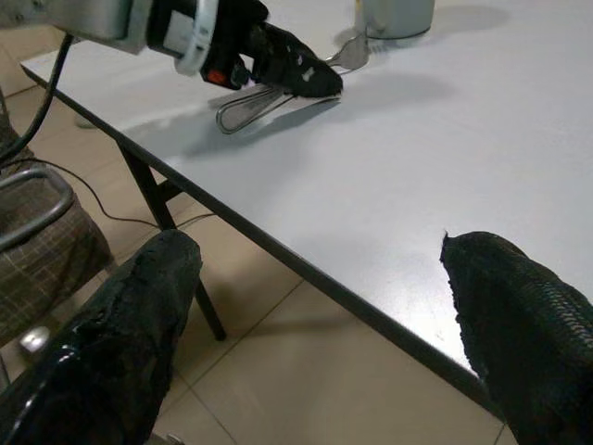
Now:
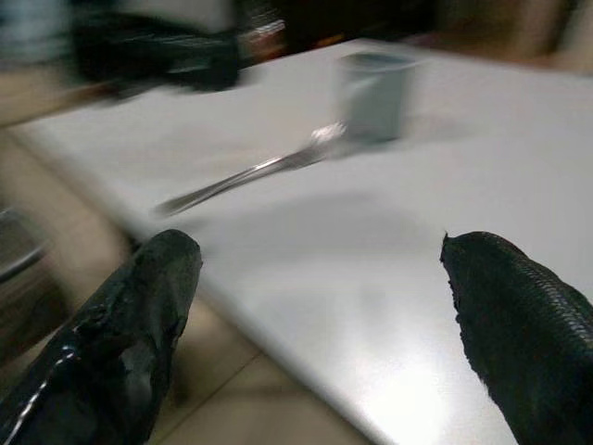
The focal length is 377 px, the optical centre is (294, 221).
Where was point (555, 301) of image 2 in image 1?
on the gripper
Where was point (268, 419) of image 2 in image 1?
[304, 351]
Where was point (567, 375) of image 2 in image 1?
on the gripper
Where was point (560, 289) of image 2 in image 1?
on the gripper
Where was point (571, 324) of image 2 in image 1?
on the gripper
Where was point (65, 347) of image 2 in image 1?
on the gripper
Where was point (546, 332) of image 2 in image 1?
on the gripper
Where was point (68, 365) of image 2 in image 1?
on the gripper
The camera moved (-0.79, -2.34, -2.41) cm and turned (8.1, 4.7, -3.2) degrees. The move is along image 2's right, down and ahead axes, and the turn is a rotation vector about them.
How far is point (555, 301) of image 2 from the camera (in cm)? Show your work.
Same point in image 1: it moves with the camera, so can't triangulate
Depth ≈ 6.6 cm
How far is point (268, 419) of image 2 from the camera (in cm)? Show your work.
Same point in image 1: (304, 351)
Lens distortion: small
Without the rotation = (304, 351) rotated by (-8.1, -4.7, 3.2) degrees = (263, 414)
Parallax in x = 263 - 268 = -5 px, too small to triangulate
Depth ≈ 80.4 cm
